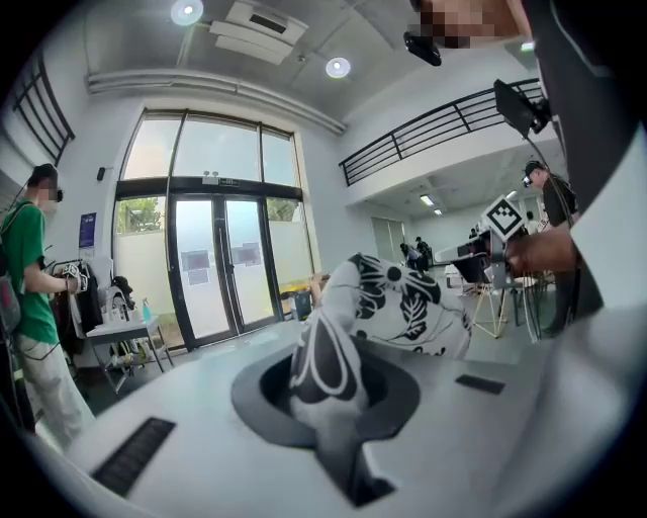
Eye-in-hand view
Q: Find the distance between the spot at pixel (260, 139) and the camera. I need it in m.
A: 2.70 meters
Q: Find the distance between the spot at pixel (227, 228) and the camera. I need it in m.
A: 2.26 meters
Q: depth from camera for the spot at pixel (257, 235)
I need it in m.
A: 2.59 meters
Q: Of the spot at pixel (361, 238) and the spot at pixel (275, 270), which one is farther from the camera?
A: The spot at pixel (361, 238)
Q: Give me the direct distance from the spot at pixel (257, 235) to the spot at pixel (377, 130). I need it in m.
A: 3.70 meters
